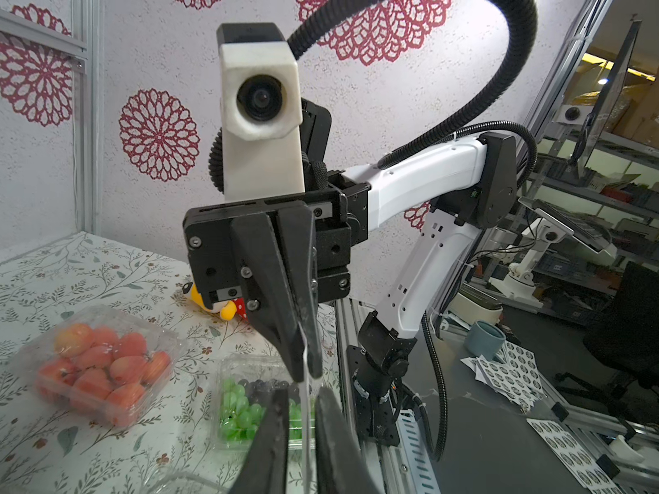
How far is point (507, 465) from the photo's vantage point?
19.41 inches

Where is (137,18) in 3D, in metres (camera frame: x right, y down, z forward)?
(-0.427, -0.477, 0.576)

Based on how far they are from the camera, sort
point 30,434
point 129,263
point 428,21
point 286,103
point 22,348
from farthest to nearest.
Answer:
point 129,263 > point 428,21 > point 22,348 > point 30,434 > point 286,103

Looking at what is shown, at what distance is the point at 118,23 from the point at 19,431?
29.10 inches

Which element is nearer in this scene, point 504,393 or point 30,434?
point 30,434

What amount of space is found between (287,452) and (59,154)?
0.85 meters

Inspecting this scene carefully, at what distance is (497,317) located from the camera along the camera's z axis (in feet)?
2.90

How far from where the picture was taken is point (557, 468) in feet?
1.73

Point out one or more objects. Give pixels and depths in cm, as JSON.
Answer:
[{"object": "strawberry box", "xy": [99, 368], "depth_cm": 34.4}, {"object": "green-and-black grape box", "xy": [240, 410], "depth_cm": 36.4}]

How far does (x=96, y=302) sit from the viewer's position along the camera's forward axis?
0.50 metres

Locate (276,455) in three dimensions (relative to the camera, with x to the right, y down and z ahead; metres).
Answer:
(-0.012, 0.042, 0.060)

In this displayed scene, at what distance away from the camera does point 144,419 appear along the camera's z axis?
0.35 meters

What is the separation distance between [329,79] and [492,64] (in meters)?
0.35

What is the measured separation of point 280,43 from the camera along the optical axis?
120 millimetres

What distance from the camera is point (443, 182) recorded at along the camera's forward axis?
0.33m

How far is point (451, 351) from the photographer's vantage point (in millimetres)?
742

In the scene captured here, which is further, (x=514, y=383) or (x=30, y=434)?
(x=514, y=383)

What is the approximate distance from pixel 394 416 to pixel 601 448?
1.558 ft
